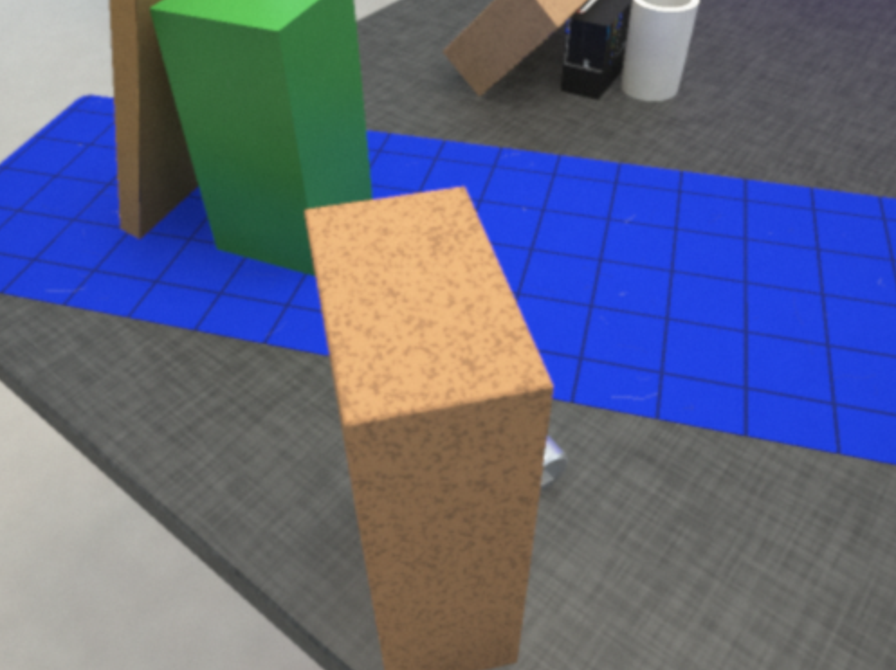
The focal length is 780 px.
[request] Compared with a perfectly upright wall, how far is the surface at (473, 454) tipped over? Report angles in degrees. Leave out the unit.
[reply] 0
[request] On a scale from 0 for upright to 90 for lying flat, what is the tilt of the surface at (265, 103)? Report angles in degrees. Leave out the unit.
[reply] 0
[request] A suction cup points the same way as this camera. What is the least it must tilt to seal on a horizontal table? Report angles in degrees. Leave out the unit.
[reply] 45
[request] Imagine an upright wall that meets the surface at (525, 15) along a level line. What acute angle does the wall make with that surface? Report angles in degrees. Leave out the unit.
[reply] 0
